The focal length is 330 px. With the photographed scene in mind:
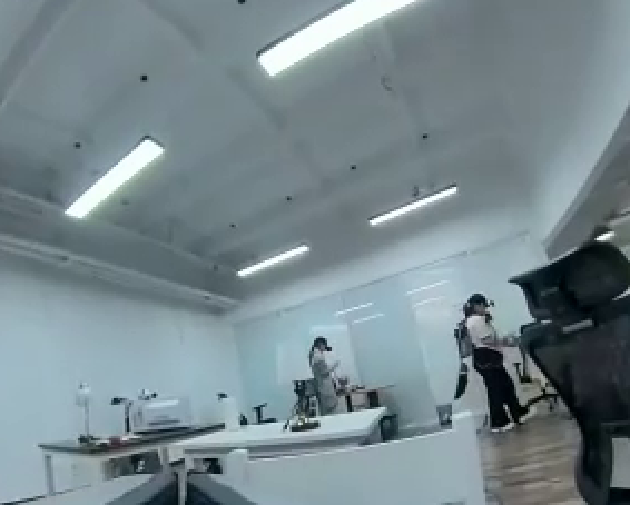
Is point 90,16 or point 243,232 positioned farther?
point 243,232

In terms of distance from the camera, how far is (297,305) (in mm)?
5828

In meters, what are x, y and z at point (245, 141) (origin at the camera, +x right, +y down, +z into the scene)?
(-0.736, -1.302, 3.840)

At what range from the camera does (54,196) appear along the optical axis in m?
3.248

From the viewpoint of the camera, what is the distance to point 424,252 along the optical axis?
5.630m

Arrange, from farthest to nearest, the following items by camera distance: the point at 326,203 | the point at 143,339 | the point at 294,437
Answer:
the point at 326,203 > the point at 143,339 > the point at 294,437

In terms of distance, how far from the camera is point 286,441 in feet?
3.868

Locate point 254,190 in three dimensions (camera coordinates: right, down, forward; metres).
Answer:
(-0.813, -0.894, 4.776)

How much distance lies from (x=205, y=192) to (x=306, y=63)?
84.19 inches

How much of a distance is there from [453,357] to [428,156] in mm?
2894

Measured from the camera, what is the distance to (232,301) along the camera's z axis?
225.42 inches

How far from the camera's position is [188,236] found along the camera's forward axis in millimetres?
5353

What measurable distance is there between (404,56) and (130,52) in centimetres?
260.5

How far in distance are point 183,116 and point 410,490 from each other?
353.1 centimetres

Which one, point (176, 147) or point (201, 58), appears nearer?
point (201, 58)

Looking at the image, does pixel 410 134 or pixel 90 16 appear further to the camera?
pixel 410 134

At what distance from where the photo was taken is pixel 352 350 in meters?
5.390

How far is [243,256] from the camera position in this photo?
6020 mm

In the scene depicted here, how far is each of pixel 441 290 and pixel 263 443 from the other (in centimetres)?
471.7

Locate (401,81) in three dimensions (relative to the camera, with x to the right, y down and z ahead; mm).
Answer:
(1018, -1850, 3748)

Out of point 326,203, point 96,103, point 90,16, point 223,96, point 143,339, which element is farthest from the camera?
point 326,203

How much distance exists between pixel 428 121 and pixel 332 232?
238.6 cm

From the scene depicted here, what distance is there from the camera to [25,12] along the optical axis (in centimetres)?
145.8
